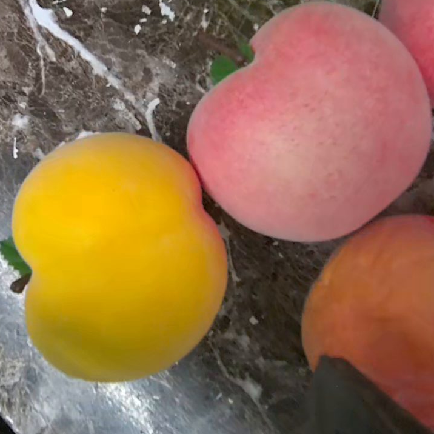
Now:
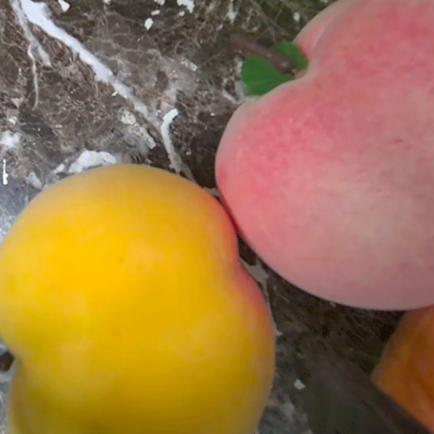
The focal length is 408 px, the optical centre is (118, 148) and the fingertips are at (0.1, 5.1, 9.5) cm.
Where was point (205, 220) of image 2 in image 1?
[178, 172]
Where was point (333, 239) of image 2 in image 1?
[265, 177]
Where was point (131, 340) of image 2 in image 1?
[120, 259]
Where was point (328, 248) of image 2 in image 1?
[261, 184]
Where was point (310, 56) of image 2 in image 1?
[255, 51]
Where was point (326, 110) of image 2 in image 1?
[260, 85]
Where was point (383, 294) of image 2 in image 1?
[301, 220]
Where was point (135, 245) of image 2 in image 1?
[125, 190]
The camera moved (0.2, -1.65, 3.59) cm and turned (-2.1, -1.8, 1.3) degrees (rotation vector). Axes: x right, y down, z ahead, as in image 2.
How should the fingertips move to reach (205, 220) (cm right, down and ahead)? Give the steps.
Same point in image 1: (178, 172)
Lens distortion: small
Corrected for the turn = (178, 172) rotated by (2.1, 1.8, -1.3) degrees = (191, 156)
Parallax in y = 156 - 220 = -64 px
Pixels from centre = 156 - 148 = 8 px
Depth = (focal length * move down - pixels from centre * move ahead) / parallax = (408 * (-1.65) - 8 * 3.59) / (-64) = (-673.2 - 28.72) / (-64) = -701.92 / (-64) = 11.0 cm
Right of the camera = (x - centre x) * depth / focal length = (205 - 118) * 11.0 / 408 = 2.3 cm
Down from the camera = (y - centre y) * depth / focal length = (220 - 148) * 11.0 / 408 = 1.9 cm
Offset = (right, down, depth) - fingertips = (2.3, 1.9, 11.0) - (0.1, 5.1, 9.5) = (2.2, -3.2, 1.5) cm
Between the fingers? no
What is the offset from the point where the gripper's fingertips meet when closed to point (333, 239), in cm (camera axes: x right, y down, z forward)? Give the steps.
Same point in image 1: (265, 177)
Lens distortion: small
Corrected for the turn = (265, 177) rotated by (2.1, 1.8, -1.3) degrees = (280, 159)
Parallax in y = 159 - 239 = -80 px
Pixels from centre = 159 - 148 = 11 px
Depth = (focal length * move down - pixels from centre * move ahead) / parallax = (408 * (-1.65) - 11 * 3.59) / (-80) = (-673.2 - 39.49) / (-80) = -712.69 / (-80) = 8.9 cm
Right of the camera = (x - centre x) * depth / focal length = (333 - 118) * 8.9 / 408 = 4.7 cm
Down from the camera = (y - centre y) * depth / focal length = (239 - 148) * 8.9 / 408 = 2.0 cm
Offset = (right, down, depth) - fingertips = (4.7, 2.0, 8.9) - (0.1, 5.1, 9.5) = (4.6, -3.1, -0.6) cm
Between the fingers? no
